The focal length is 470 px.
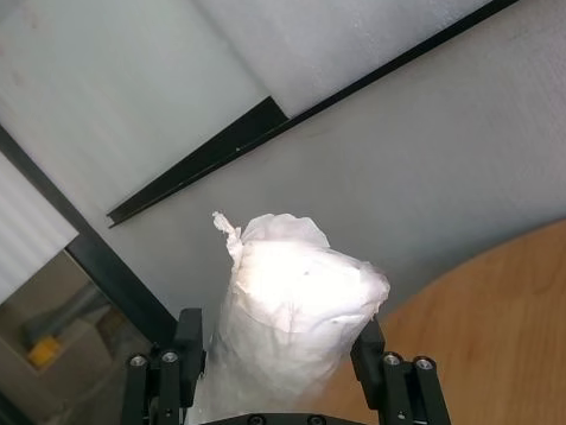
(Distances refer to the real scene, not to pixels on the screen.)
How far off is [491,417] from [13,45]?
1.438m

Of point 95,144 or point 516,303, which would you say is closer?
point 516,303

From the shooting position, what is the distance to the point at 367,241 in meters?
0.831

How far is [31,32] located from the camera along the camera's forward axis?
1.137 metres

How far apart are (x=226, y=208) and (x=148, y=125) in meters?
0.264

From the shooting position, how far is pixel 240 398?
0.158 m

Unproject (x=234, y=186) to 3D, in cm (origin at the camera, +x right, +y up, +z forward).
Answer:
(-10.6, 5.5, 100.3)

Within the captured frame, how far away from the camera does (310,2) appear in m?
0.535

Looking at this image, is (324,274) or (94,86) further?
(94,86)

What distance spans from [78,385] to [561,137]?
147.25 inches

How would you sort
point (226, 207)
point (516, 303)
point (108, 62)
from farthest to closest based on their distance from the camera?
1. point (226, 207)
2. point (108, 62)
3. point (516, 303)

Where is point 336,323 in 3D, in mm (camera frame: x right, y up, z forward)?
(16, -33, 141)

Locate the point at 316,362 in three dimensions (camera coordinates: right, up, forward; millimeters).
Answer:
(10, -46, 146)

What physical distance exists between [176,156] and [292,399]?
98.7cm

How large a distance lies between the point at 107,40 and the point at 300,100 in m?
0.506

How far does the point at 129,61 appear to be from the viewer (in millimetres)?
920

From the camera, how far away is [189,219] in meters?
1.318

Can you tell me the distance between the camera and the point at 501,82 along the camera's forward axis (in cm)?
48.8

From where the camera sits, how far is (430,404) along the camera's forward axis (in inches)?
5.08

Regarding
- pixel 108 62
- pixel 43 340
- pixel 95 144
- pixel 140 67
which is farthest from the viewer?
pixel 43 340

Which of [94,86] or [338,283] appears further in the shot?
[94,86]

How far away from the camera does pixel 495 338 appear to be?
46.2 cm

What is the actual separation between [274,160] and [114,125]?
57.1cm
